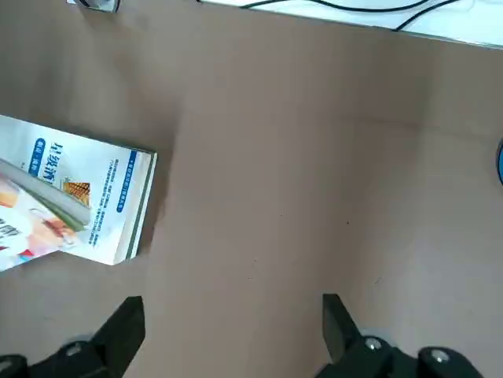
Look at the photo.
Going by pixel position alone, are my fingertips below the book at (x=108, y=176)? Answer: yes
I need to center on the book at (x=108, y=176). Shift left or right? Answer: left
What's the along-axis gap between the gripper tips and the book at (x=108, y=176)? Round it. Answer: approximately 0.28 m
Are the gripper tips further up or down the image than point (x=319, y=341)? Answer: up
